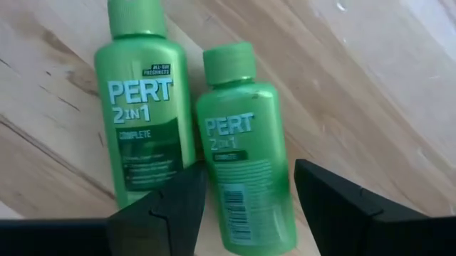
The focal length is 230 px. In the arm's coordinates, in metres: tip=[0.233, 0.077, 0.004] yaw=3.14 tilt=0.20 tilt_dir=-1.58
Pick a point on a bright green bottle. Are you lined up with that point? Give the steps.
Bright green bottle: pixel (239, 121)
Spot straight below the gripper: (254, 167)
Error right in the image ≈ -0.007 m
Error up in the image ≈ 0.023 m
Image right, in the arm's axes = (cos(yaw), sin(yaw)) = (cos(3.14), sin(3.14)) = (-1.000, 0.002)
Image up, in the arm's axes = (-sin(yaw), cos(yaw)) = (-0.002, -1.000)
Move = error right × image right + error up × image up = -0.007 × (-1.000, 0.002) + 0.023 × (-0.002, -1.000) = (0.007, -0.023) m
Target = tip + move = (0.233, 0.077) + (0.007, -0.023) = (0.240, 0.054) m
Length of the move = √(0.007² + (-0.023)²) = 0.024 m
Lined up (within 0.02 m)? 0.024 ≥ 0.02, so no
